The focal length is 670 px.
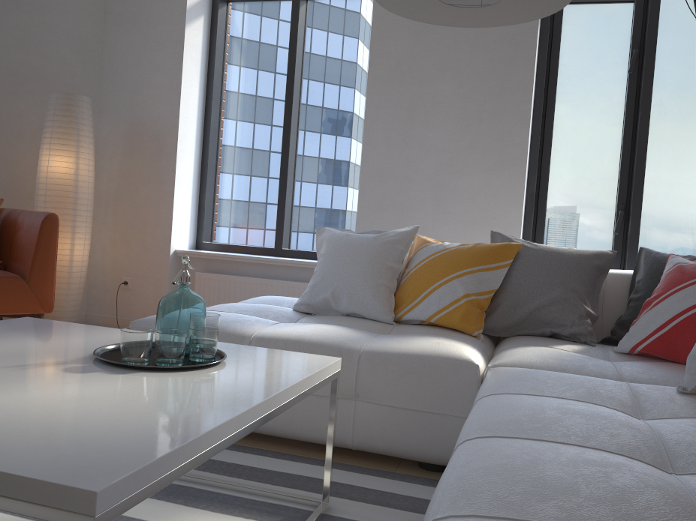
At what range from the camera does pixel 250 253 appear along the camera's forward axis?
187 inches

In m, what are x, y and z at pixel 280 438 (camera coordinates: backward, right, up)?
(-2.54, -0.26, -0.68)

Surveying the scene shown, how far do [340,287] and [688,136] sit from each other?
2546mm

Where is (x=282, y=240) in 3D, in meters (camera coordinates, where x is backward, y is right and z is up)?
(-4.67, -0.46, 0.14)

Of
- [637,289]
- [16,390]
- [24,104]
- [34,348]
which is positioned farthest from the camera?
[24,104]

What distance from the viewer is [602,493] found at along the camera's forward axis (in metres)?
1.02

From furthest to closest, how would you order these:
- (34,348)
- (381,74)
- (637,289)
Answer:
(381,74) → (637,289) → (34,348)

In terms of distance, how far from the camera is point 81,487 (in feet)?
2.83

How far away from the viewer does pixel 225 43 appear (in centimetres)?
491

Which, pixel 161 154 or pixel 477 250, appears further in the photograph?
pixel 161 154

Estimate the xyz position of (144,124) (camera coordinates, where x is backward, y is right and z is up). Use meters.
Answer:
(-4.58, -1.41, 0.94)

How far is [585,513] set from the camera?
95cm

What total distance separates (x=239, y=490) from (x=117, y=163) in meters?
3.27

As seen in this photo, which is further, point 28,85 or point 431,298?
point 28,85

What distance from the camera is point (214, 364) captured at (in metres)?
1.67

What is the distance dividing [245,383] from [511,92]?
296cm

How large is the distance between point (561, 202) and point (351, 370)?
2526 mm

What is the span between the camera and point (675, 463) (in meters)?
1.29

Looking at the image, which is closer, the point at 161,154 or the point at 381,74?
the point at 381,74

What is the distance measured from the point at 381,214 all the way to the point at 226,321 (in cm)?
179

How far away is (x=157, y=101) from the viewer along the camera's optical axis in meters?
4.55

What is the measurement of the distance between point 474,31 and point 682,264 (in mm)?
2067

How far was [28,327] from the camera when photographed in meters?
2.00
